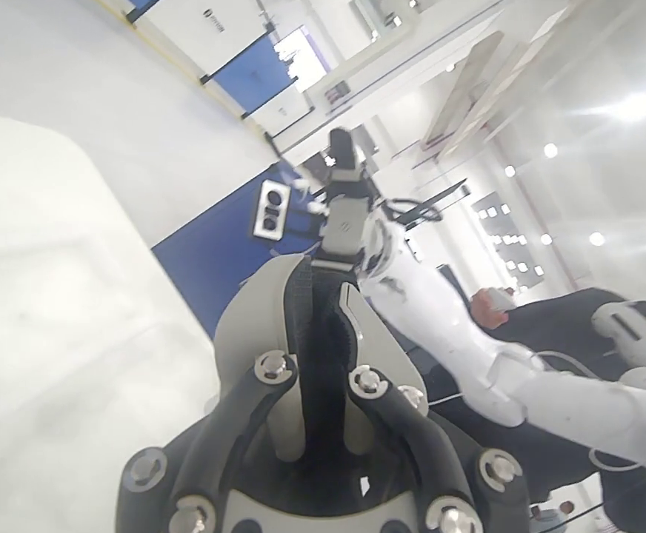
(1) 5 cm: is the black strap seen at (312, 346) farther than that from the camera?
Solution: Yes.
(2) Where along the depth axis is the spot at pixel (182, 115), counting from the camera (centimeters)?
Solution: Around 349.8 cm.
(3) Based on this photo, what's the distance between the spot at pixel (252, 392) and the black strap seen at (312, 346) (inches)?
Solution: roughly 1.5 in
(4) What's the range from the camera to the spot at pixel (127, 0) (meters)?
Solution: Looks like 3.230 m.
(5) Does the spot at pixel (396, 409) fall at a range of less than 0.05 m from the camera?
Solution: No.
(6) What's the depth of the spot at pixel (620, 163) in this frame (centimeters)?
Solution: Depth: 540.0 cm.
